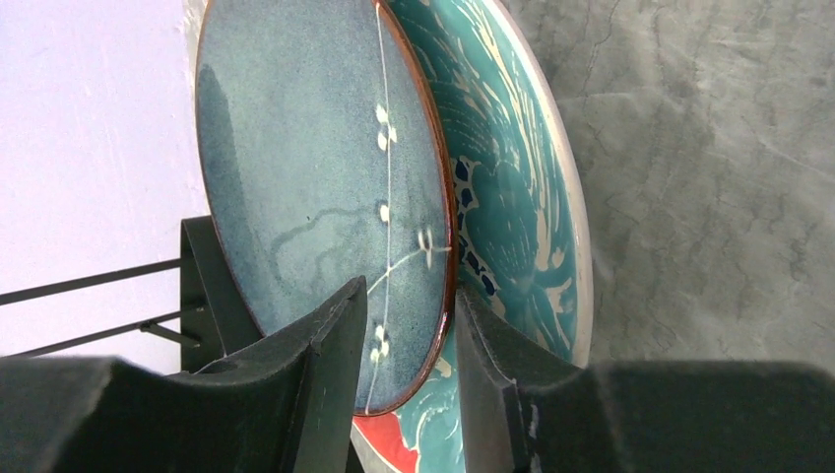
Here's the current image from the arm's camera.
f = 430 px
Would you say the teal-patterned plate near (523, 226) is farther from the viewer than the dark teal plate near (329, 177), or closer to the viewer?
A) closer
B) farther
A
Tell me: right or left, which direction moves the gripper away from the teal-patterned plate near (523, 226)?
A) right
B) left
B
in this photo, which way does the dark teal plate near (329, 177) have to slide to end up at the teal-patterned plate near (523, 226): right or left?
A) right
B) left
A
